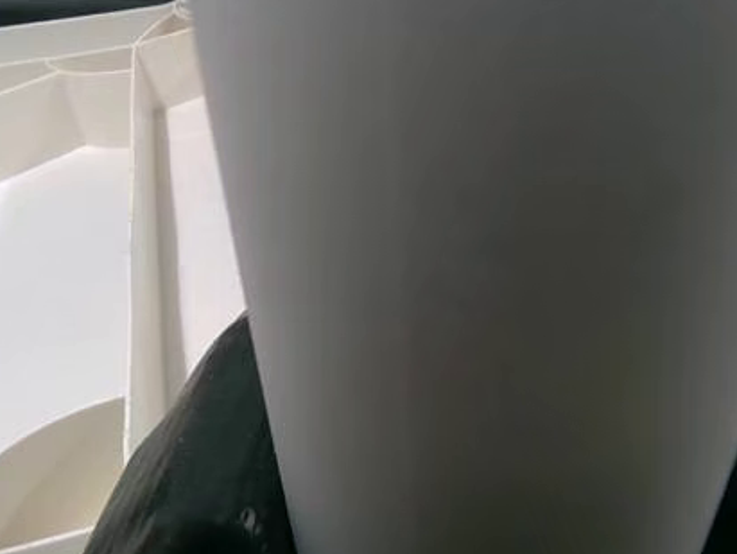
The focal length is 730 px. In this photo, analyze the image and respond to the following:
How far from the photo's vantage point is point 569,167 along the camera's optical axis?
1.83 inches

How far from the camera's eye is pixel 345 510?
0.06 metres

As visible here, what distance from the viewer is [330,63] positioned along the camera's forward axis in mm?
46

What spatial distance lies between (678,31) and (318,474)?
0.132ft

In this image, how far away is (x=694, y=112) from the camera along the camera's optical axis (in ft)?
0.15

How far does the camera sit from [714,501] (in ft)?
0.19

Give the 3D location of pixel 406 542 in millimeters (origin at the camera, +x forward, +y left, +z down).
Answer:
(57, -3, 20)

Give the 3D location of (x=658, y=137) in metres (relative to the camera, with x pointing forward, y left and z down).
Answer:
(0.045, -0.019, -0.009)

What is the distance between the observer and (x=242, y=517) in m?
0.06

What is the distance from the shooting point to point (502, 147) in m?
0.05

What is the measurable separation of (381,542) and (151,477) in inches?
0.77

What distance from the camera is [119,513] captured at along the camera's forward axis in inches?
2.42

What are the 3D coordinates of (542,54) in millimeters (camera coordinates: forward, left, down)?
(43, -10, -13)

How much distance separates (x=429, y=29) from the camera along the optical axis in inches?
1.68
